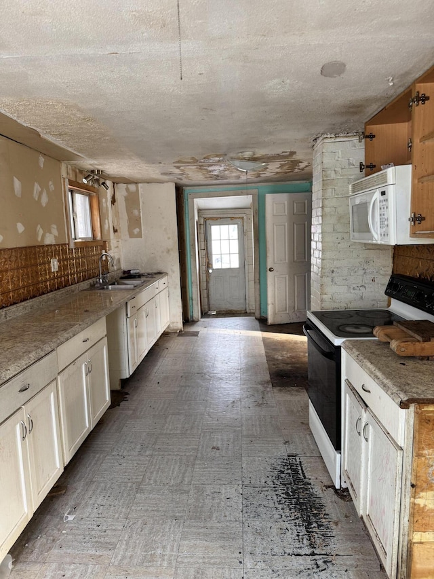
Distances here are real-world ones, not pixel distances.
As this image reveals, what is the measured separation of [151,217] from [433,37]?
14.5ft

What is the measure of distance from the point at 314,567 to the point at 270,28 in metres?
2.20

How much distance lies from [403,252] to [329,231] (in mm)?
554

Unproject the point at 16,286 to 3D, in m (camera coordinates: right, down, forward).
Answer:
(-1.46, -0.02, 2.80)

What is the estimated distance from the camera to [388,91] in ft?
7.00

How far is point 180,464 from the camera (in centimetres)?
244

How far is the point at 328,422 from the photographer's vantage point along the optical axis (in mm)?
2223

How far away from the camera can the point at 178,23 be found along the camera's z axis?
1.38m

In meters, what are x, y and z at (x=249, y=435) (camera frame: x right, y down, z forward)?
(0.24, 1.05, 2.76)

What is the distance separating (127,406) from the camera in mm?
3293

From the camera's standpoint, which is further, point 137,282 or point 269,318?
point 269,318

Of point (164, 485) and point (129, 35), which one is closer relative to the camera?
point (129, 35)

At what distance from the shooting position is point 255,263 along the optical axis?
6363 mm

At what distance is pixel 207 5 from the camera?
1273 mm

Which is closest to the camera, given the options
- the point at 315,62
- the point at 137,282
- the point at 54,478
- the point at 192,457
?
the point at 315,62

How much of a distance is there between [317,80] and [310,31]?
511 mm

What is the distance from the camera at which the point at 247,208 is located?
283 inches

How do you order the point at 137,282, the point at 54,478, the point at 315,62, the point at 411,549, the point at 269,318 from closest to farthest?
the point at 411,549
the point at 315,62
the point at 54,478
the point at 137,282
the point at 269,318

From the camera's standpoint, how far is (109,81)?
1844 millimetres

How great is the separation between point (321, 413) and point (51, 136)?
106 inches

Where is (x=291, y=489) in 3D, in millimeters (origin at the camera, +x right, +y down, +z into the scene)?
(420, 1128, 2172)

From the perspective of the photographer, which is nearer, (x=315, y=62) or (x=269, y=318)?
(x=315, y=62)

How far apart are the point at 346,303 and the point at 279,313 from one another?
289 centimetres
